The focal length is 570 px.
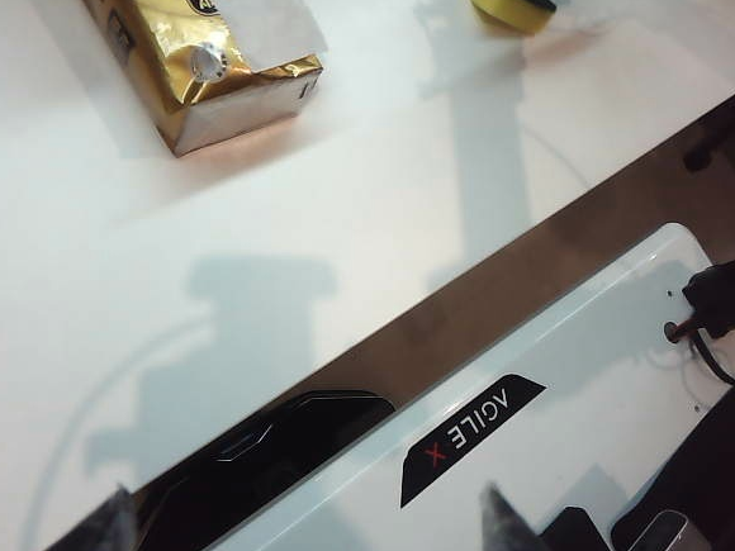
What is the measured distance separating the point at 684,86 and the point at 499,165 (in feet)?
0.963

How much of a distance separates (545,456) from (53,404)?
33.1 centimetres

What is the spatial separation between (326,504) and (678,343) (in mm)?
356

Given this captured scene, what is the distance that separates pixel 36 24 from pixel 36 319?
0.187m

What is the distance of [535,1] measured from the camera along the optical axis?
1.670 ft

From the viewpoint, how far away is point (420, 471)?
0.386 metres

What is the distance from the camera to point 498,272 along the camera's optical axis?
1.530ft

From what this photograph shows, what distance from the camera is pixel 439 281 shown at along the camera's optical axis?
1.422 ft

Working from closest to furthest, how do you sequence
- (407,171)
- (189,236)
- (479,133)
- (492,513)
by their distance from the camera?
(189,236)
(492,513)
(407,171)
(479,133)

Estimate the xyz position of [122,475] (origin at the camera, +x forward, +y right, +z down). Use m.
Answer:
(0.314, -0.134, 0.109)

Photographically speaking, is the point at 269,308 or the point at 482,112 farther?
the point at 482,112

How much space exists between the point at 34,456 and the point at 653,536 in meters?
0.336

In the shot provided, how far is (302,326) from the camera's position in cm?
37.8

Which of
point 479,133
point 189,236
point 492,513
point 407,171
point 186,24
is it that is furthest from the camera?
point 479,133

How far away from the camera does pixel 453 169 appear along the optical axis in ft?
1.532

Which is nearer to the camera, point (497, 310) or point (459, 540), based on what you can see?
point (459, 540)

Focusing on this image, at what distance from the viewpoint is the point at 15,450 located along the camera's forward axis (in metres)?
0.297

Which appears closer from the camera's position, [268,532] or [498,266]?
[268,532]

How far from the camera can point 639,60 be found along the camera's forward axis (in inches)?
23.96

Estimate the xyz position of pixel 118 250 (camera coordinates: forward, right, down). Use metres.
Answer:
(0.344, -0.149, -0.015)

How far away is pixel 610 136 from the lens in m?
0.558

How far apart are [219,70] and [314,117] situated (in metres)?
0.104

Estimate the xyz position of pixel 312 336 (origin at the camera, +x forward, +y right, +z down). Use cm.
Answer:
(37.9, -3.7, 4.0)
